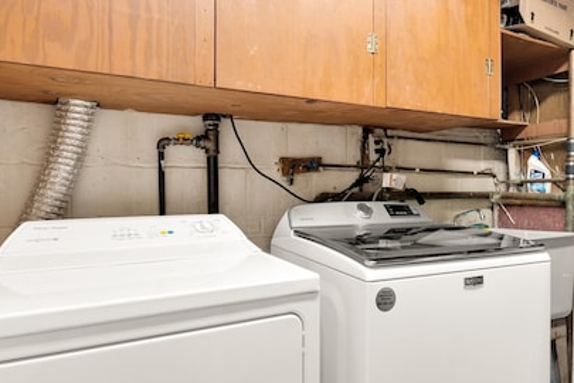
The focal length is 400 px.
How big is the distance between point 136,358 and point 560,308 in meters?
2.04

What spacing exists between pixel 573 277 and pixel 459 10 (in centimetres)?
147

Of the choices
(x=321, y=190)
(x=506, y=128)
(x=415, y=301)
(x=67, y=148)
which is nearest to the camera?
(x=415, y=301)

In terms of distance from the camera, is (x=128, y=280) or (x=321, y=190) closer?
(x=128, y=280)

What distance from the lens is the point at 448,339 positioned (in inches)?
47.8

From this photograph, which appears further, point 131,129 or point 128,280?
point 131,129

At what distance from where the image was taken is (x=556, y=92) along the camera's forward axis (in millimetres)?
2336

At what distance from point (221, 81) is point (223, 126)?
22.3 inches

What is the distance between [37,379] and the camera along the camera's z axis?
0.78m

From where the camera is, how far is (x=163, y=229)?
137cm

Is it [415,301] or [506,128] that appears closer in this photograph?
[415,301]

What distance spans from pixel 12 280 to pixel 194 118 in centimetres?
96

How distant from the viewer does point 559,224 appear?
7.13ft

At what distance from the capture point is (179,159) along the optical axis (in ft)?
5.71

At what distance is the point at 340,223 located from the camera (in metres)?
1.73

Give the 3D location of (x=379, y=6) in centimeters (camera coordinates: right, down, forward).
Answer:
(35, -69, 150)

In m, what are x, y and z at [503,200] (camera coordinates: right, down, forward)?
(1.37, 0.06, 2.45)

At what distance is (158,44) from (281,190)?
36.3 inches

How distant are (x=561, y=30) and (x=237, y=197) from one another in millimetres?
1918

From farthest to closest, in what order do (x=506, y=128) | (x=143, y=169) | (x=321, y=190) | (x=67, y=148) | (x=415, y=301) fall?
(x=506, y=128) > (x=321, y=190) > (x=143, y=169) > (x=67, y=148) > (x=415, y=301)

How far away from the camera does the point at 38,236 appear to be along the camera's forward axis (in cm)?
124

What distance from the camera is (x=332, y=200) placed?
2.03 m

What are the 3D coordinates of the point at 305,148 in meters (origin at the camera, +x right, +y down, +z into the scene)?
(0.10, -0.21, 1.99)
